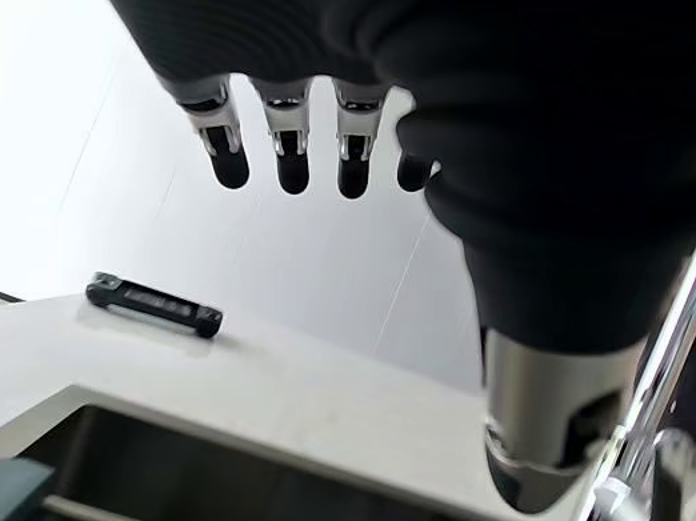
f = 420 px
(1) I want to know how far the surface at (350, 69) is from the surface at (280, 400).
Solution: ~0.496 m
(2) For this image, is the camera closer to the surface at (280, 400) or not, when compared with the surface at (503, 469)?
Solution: No
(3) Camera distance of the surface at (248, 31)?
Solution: ~0.078 m
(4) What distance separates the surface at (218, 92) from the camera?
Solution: ~0.118 m
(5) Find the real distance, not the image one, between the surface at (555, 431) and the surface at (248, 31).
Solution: ~0.099 m
